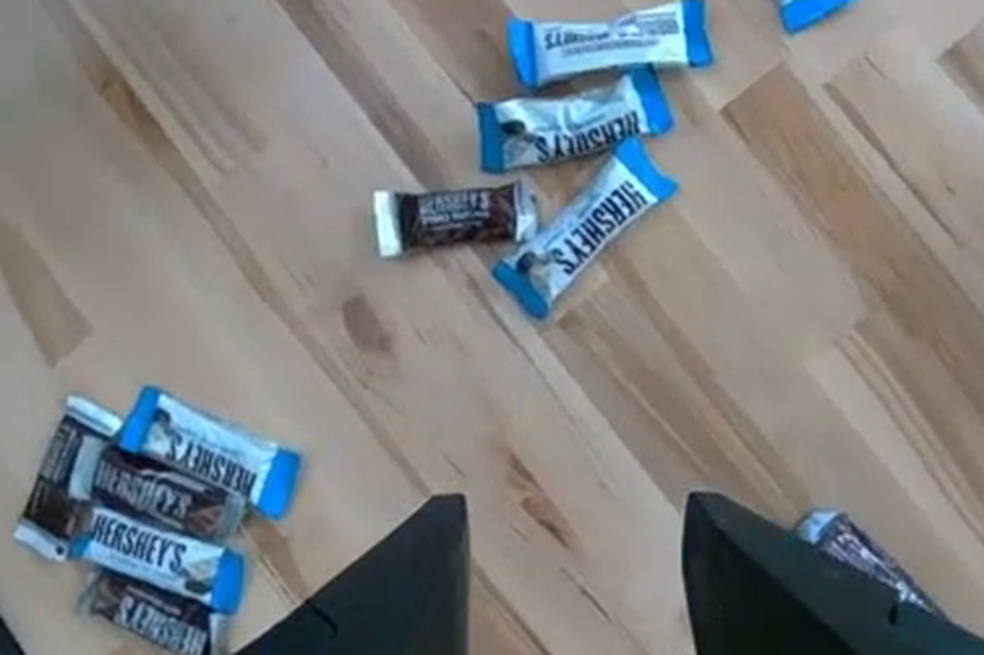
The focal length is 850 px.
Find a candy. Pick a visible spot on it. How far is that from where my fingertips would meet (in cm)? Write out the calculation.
Where the fingertips would meet: at (594, 527), depth: about 10.9 cm
Candy: at (572, 126), depth: about 39.3 cm
Forward = object depth - fingertip depth = 39.3 - 10.9 = 28.4 cm
Right of the fingertips: about 1.8 cm
Down from the fingertips: about -13.7 cm
Distance = sqrt(forward^2 + right^2 + down^2) = sqrt(28.4^2 + 1.8^2 + (-13.7)^2) = 31.6 cm
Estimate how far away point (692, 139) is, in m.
0.403
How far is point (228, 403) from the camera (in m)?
0.430
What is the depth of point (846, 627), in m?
0.069
